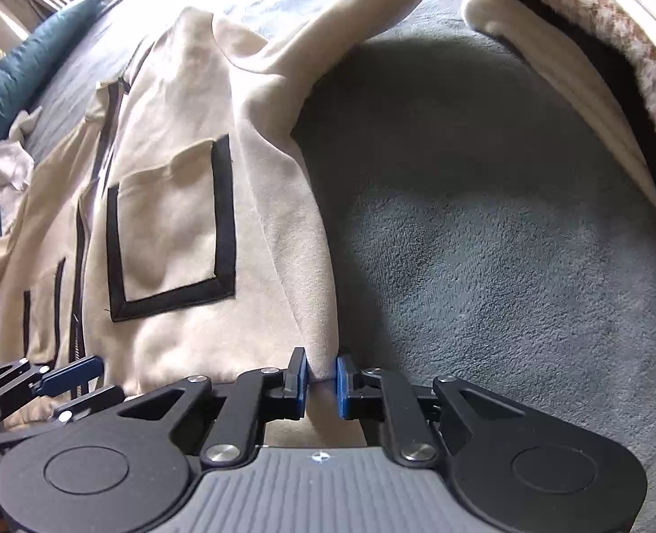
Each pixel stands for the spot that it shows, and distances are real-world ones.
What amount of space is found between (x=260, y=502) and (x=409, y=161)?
0.219m

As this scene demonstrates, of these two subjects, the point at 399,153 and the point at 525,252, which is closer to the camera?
the point at 525,252

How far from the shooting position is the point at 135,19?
55.4 cm

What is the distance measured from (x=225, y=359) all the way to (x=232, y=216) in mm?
103

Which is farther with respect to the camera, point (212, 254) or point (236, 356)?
point (212, 254)

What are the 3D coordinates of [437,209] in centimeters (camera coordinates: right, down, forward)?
(7.0, -3.7, 20.7)

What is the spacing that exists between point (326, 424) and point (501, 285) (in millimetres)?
127

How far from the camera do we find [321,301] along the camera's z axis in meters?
0.143

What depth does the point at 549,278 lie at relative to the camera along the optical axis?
0.172 meters

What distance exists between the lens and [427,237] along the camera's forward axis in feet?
0.666

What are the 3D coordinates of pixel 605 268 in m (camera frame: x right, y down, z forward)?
(0.179, -0.001, 0.161)

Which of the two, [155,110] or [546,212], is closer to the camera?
[546,212]

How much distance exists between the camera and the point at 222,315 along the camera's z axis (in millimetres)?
188

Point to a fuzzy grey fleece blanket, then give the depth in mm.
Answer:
(481, 255), 189 mm

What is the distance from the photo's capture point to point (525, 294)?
6.89 inches

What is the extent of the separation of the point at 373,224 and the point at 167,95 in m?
0.251

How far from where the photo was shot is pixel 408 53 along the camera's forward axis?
0.250m

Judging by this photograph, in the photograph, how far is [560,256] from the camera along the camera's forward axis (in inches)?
6.83
